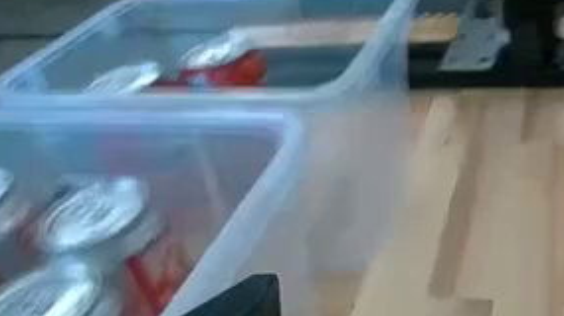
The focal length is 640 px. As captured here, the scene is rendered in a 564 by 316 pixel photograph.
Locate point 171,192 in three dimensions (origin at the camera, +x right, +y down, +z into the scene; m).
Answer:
(-0.061, 0.020, 0.381)

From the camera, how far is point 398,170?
49.3cm

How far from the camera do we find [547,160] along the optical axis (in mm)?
485

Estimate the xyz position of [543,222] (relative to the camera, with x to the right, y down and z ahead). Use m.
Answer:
(0.185, 0.045, 0.429)

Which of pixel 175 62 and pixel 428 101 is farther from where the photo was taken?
pixel 428 101

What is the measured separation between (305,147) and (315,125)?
1.13 inches

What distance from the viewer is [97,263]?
318 millimetres

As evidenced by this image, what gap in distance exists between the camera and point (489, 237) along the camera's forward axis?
0.429 m

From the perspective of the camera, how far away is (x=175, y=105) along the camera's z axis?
361mm

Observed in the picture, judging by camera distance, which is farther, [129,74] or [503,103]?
[503,103]

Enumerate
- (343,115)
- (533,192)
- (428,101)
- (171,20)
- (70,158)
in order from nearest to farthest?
(343,115)
(70,158)
(533,192)
(171,20)
(428,101)

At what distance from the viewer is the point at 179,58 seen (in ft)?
1.809

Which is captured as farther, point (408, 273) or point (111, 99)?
point (408, 273)

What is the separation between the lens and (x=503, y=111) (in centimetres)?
56.4

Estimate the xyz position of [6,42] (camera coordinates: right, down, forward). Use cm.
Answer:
(-152.8, -65.1, 400.2)

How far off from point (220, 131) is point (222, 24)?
206mm

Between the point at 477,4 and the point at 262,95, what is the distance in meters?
0.460

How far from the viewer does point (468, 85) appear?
2.012 feet

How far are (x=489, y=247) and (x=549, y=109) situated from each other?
0.194 m

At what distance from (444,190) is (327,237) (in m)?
0.138

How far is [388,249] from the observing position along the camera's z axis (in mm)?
446

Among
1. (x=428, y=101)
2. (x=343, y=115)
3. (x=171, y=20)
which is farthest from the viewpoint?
(x=428, y=101)

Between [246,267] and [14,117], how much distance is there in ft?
0.661
